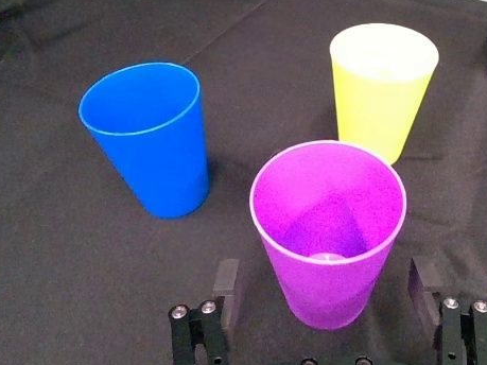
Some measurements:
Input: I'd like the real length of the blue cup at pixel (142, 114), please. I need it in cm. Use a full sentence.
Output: Tip to tip, the blue cup at pixel (142, 114) measures about 9.2 cm.
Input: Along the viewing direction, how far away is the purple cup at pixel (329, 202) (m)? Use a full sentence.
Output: Seen from the camera, the purple cup at pixel (329, 202) lies at a depth of 0.213 m.
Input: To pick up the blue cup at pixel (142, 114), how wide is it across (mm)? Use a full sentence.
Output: Side to side, the width of the blue cup at pixel (142, 114) is about 57 mm.
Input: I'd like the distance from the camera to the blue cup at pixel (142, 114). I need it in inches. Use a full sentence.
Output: The blue cup at pixel (142, 114) lies at roughly 10.3 in from the camera.
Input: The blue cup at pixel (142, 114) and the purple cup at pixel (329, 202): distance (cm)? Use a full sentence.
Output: The real-world distance between the blue cup at pixel (142, 114) and the purple cup at pixel (329, 202) is approximately 13.2 cm.
